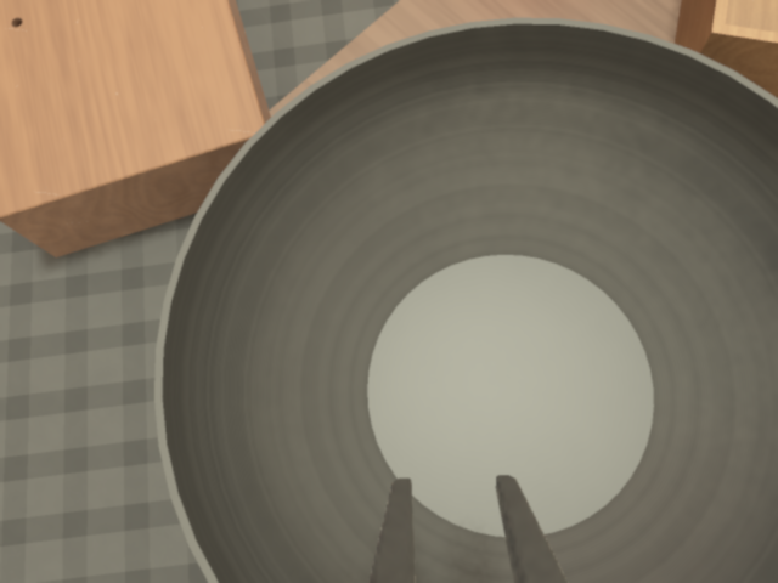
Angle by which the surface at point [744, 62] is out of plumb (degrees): 0°
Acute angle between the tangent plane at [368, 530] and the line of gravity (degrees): 49°
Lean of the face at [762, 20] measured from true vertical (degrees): 90°
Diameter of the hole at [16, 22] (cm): 0.5 cm
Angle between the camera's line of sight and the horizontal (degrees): 73°
